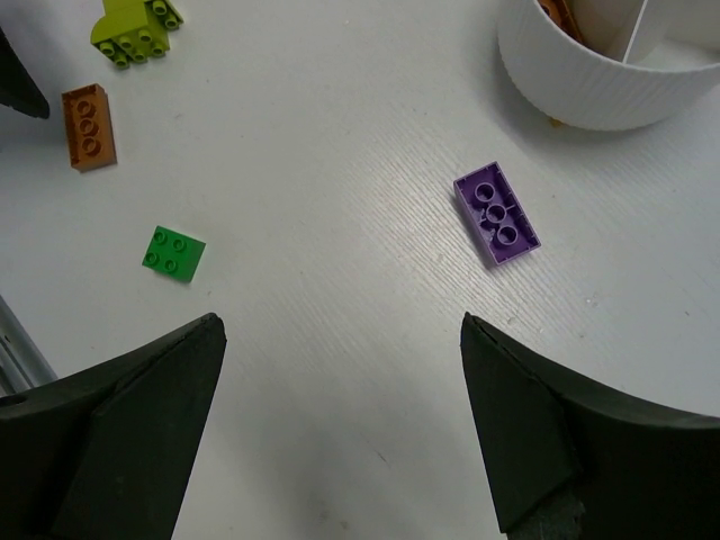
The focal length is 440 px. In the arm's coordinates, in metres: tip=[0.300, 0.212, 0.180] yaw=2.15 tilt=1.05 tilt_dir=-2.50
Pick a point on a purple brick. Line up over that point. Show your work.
Purple brick: at (498, 222)
Where the gripper would land: (377, 336)
Error right in the picture ≈ 0.081 m
Error up in the picture ≈ 0.074 m
Picture right, in the arm's axes = (cos(yaw), sin(yaw)) = (cos(2.15), sin(2.15)) = (-0.547, 0.837)
Picture up, in the arm's axes = (-sin(yaw), cos(yaw)) = (-0.837, -0.547)
Move = error right × picture right + error up × picture up = 0.081 × (-0.547, 0.837) + 0.074 × (-0.837, -0.547) = (-0.106, 0.027) m
Goal = tip + move = (0.300, 0.212) + (-0.106, 0.027) = (0.194, 0.239) m
Distance to move = √((-0.106)² + 0.027²) = 0.109 m
Lined up already (within 0.02 m)? 0.109 ≥ 0.02, so no
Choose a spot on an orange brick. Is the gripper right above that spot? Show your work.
Orange brick: at (88, 126)
Where the gripper would land: (377, 336)
Error right in the picture ≈ -0.233 m
Error up in the picture ≈ 0.166 m
Picture right, in the arm's axes = (cos(yaw), sin(yaw)) = (cos(2.15), sin(2.15)) = (-0.547, 0.837)
Picture up, in the arm's axes = (-sin(yaw), cos(yaw)) = (-0.837, -0.547)
Move = error right × picture right + error up × picture up = -0.233 × (-0.547, 0.837) + 0.166 × (-0.837, -0.547) = (-0.011, -0.286) m
Goal = tip + move = (0.300, 0.212) + (-0.011, -0.286) = (0.289, -0.074) m
Distance to move = √((-0.011)² + (-0.286)²) = 0.286 m
Lined up (within 0.02 m)? 0.286 ≥ 0.02, so no
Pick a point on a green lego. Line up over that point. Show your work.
Green lego: at (173, 253)
Where the gripper would land: (377, 336)
Error right in the picture ≈ -0.147 m
Error up in the picture ≈ 0.058 m
Picture right, in the arm's axes = (cos(yaw), sin(yaw)) = (cos(2.15), sin(2.15)) = (-0.547, 0.837)
Picture up, in the arm's axes = (-sin(yaw), cos(yaw)) = (-0.837, -0.547)
Move = error right × picture right + error up × picture up = -0.147 × (-0.547, 0.837) + 0.058 × (-0.837, -0.547) = (0.032, -0.155) m
Goal = tip + move = (0.300, 0.212) + (0.032, -0.155) = (0.332, 0.057) m
Distance to move = √(0.032² + (-0.155)²) = 0.158 m
Lined up already (within 0.02 m)? 0.158 ≥ 0.02, so no
